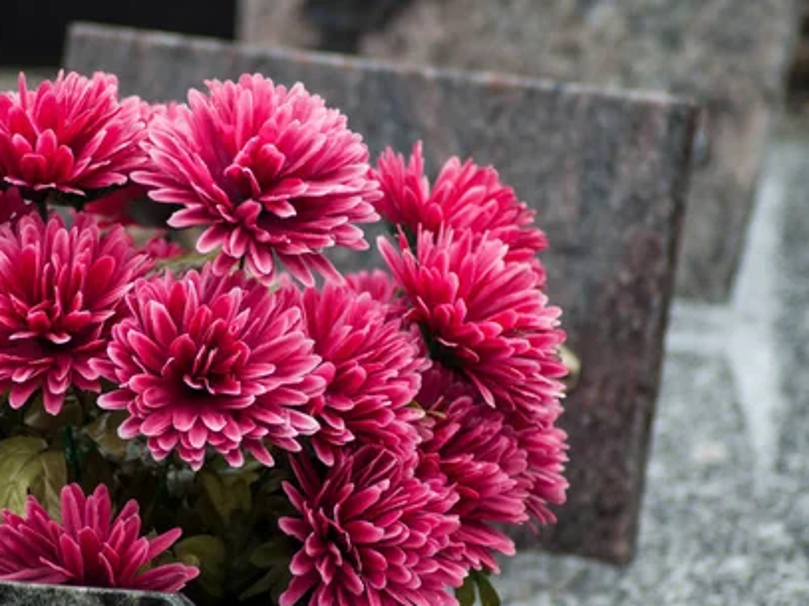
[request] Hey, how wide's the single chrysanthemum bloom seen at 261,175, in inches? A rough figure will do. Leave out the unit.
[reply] 5
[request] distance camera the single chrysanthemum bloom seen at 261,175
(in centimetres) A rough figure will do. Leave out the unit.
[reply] 109
